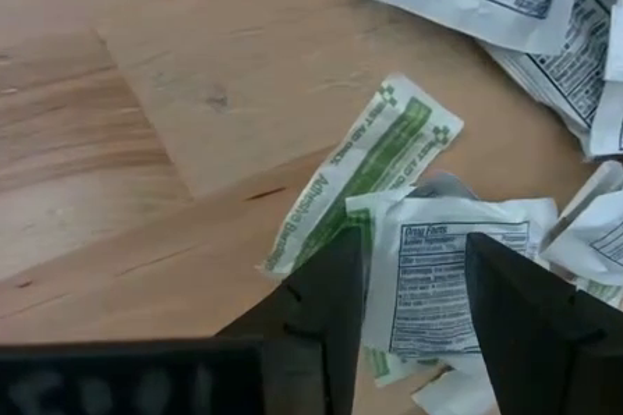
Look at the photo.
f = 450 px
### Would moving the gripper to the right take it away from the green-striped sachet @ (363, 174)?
Yep

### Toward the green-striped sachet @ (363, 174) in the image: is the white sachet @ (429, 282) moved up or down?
Up

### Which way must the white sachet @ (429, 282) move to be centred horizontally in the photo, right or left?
Left

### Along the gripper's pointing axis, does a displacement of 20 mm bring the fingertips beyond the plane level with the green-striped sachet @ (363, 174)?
Yep

